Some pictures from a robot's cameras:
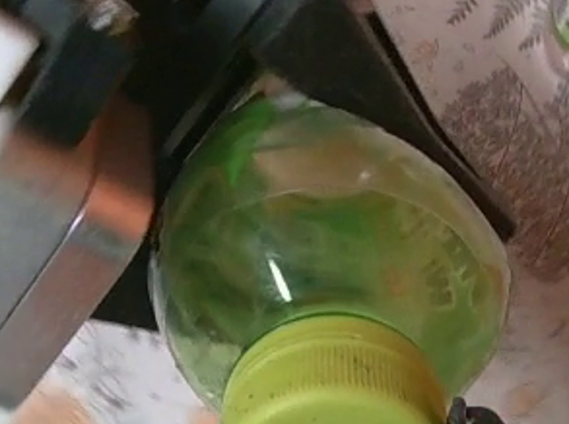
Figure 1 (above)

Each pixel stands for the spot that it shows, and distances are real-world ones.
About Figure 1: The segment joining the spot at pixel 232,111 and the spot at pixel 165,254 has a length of thirty-five millimetres.
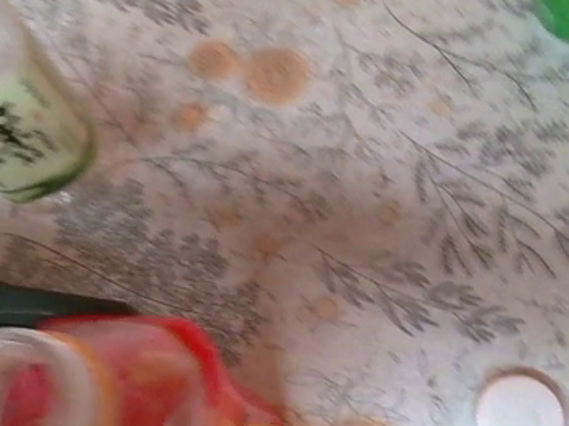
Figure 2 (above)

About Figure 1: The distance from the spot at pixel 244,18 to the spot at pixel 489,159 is two hundred thirty-two millimetres.
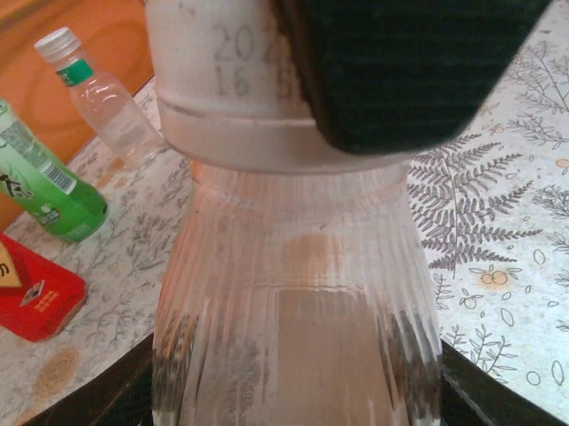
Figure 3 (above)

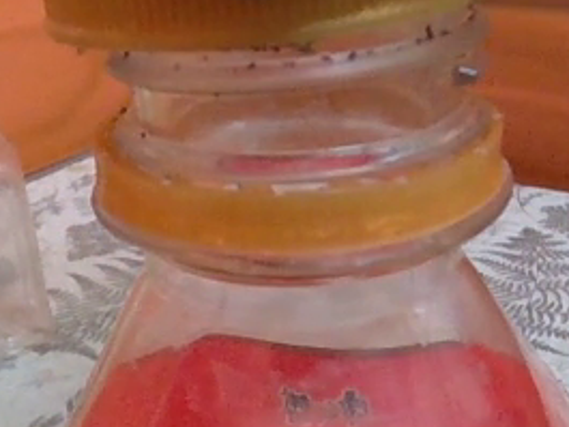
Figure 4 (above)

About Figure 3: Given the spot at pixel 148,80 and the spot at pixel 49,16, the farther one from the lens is the spot at pixel 148,80.
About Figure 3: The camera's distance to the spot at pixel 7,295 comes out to two hundred fifty-nine millimetres.
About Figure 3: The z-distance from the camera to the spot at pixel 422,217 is two hundred fifty millimetres.
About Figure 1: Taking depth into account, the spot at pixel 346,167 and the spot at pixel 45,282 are fifty-four millimetres apart.
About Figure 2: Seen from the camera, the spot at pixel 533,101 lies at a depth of three hundred sixty-one millimetres.
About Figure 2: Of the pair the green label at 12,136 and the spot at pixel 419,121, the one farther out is the spot at pixel 419,121.
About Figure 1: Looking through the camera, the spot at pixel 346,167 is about one hundred thirty millimetres away.
